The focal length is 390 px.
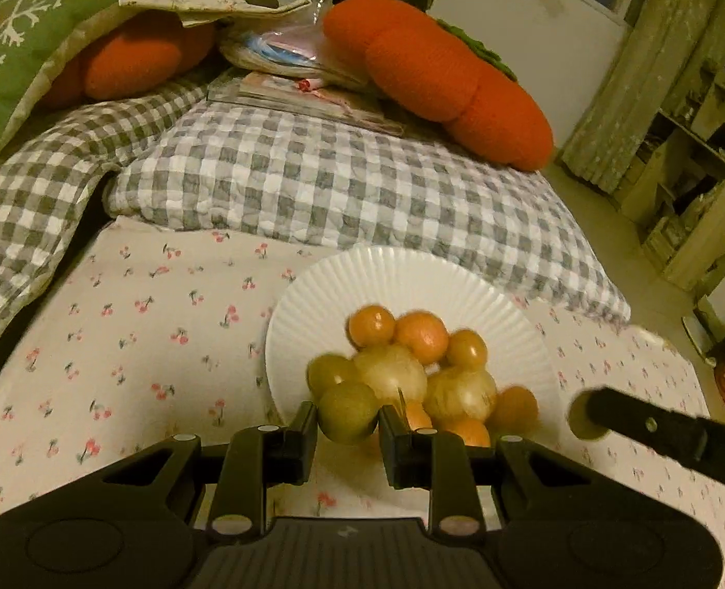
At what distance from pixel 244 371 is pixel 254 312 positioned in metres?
0.053

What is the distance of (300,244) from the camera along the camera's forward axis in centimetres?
34.8

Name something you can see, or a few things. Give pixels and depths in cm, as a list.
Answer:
- cherry-print cloth (150,341): 24.5 cm

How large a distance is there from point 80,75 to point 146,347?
366 millimetres

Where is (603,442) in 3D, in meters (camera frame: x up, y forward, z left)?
(-0.133, 0.291, -0.229)

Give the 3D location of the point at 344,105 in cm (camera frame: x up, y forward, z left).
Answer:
(23.7, 44.2, 2.1)

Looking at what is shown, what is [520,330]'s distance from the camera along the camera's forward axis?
0.968ft

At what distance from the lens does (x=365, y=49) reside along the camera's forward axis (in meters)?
0.377

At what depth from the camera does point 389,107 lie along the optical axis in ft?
1.584

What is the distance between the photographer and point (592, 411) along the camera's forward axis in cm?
15.1

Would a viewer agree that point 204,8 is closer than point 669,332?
Yes

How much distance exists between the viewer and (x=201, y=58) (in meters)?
0.454

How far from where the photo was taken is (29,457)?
6.26 inches

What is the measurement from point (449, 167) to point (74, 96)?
46.6cm

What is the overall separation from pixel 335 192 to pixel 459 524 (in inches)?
12.35

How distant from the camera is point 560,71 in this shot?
1752mm

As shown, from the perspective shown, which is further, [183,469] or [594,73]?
[594,73]

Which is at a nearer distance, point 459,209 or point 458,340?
point 458,340
